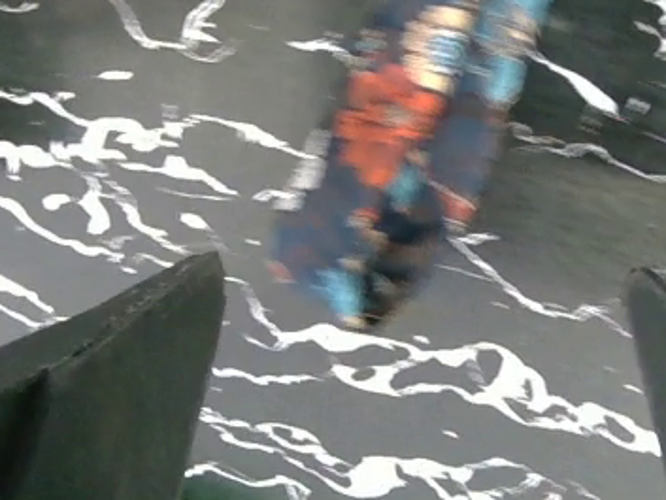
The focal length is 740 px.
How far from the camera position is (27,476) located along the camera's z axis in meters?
0.085

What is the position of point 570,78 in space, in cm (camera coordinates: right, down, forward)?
(6.6, -4.8, 19.6)

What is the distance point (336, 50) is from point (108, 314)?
0.451ft

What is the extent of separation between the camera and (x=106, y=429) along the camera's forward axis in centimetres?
10.5

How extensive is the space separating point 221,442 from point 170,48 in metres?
0.168

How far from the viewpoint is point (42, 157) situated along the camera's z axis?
30.8cm

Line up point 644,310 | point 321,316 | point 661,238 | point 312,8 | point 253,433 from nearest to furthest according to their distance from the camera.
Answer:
1. point 644,310
2. point 661,238
3. point 312,8
4. point 321,316
5. point 253,433

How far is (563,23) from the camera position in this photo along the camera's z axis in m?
0.191

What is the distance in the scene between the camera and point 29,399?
0.280 feet

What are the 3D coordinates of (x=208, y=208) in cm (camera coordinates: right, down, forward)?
(-4.5, -1.6, 27.9)

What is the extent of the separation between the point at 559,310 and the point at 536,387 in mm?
32

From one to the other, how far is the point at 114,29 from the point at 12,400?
0.683ft

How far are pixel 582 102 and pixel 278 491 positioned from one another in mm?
214

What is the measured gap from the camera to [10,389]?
3.38 inches

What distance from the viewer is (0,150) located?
0.318 meters

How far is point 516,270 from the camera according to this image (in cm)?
23.0

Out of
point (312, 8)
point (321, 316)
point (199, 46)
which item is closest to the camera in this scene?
point (312, 8)

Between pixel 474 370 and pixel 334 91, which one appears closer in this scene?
pixel 334 91

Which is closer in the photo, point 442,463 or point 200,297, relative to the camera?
point 200,297

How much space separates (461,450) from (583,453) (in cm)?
4.5

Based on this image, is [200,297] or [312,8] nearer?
[200,297]

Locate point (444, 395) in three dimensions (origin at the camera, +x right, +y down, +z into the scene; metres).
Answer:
(0.040, 0.051, 0.264)

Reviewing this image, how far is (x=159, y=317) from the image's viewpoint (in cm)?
12.1
